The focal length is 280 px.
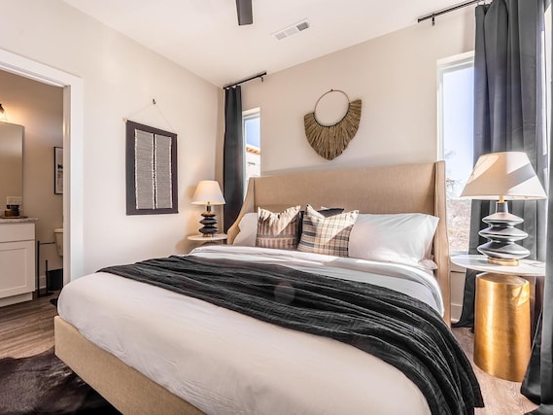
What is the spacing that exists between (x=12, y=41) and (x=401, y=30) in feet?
10.6

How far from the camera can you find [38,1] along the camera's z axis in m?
2.18

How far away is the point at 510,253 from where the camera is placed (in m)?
1.73

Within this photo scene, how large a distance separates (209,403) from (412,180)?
90.1 inches

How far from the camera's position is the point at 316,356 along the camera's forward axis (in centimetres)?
76

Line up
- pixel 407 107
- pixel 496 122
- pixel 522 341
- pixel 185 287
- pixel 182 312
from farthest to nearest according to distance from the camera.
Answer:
pixel 407 107
pixel 496 122
pixel 522 341
pixel 185 287
pixel 182 312

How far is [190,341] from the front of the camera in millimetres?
912

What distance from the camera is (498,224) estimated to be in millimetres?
1828

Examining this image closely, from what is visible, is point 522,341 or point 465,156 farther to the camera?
point 465,156

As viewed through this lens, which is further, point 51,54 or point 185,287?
point 51,54

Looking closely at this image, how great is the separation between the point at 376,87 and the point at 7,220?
13.2ft

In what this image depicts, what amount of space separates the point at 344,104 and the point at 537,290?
2.21 metres

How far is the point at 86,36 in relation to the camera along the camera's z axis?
2.49m

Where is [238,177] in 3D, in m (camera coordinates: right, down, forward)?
(-0.50, -0.39, 3.66)

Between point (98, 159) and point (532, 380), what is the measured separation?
346 centimetres

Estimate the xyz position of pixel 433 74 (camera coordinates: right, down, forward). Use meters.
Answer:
(1.41, -1.19, 2.52)

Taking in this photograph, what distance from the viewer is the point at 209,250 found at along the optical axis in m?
2.32

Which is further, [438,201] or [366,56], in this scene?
[366,56]

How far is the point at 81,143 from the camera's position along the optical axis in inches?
95.7

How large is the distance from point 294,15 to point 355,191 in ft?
5.50

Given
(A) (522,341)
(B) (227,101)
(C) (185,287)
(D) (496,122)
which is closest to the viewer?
(C) (185,287)

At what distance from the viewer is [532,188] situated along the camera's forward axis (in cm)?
162

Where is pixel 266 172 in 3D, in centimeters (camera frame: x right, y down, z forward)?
(-12, -44, 349)
